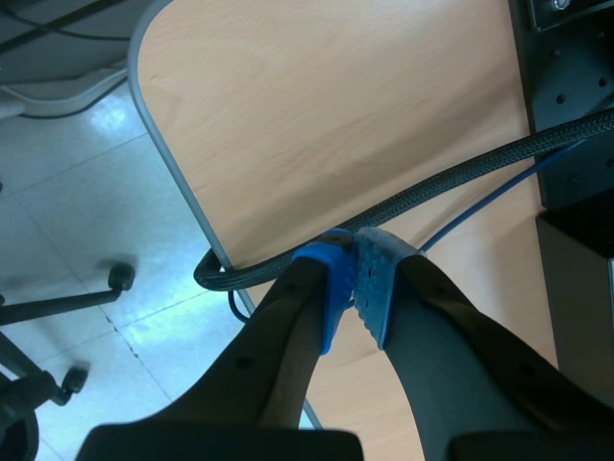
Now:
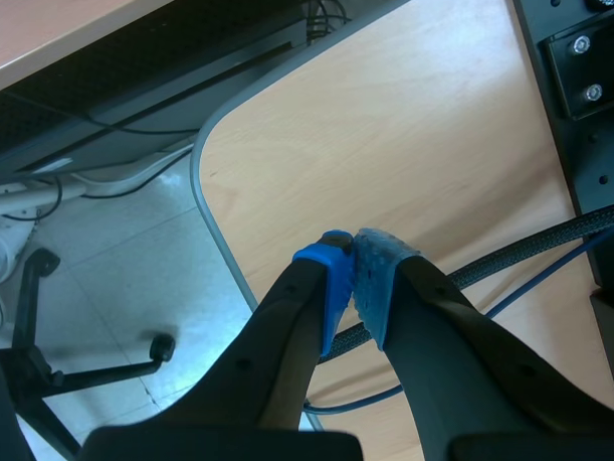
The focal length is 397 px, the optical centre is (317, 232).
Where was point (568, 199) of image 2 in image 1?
[524, 118]
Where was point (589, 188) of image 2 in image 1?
[546, 107]
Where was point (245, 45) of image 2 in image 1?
out of view
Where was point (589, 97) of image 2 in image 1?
[556, 5]
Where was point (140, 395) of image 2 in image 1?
[101, 323]
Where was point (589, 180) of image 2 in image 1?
[547, 99]
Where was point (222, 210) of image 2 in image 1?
[166, 118]
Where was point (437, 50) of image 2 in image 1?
out of view
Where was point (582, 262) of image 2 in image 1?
[532, 183]
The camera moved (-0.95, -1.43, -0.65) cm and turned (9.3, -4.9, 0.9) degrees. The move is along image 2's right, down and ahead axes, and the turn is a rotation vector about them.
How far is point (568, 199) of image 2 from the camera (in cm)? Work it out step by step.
In image 1: (524, 118)
Lens distortion: small
With the camera's turn undone = (524, 118) rotated by (-9.3, 4.9, -0.9) degrees = (560, 178)
Disparity in y = 178 - 199 = -21 px
Pixels from centre = 178 - 232 = -54 px
Depth = (focal length * move down - pixels from centre * move ahead) / disparity = (397 * (-1.43) - (-54) * (-0.65)) / (-21) = (-567.71 - 35.1) / (-21) = -602.81 / (-21) = 28.7 cm
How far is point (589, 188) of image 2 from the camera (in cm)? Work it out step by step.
In image 1: (546, 107)
Lens distortion: small
With the camera's turn undone = (546, 107) rotated by (-9.3, 4.9, -0.9) degrees = (582, 166)
Disparity in y = 166 - 188 = -22 px
Pixels from centre = 166 - 232 = -66 px
Depth = (focal length * move down - pixels from centre * move ahead) / disparity = (397 * (-1.43) - (-66) * (-0.65)) / (-22) = (-567.71 - 42.9) / (-22) = -610.61 / (-22) = 27.8 cm
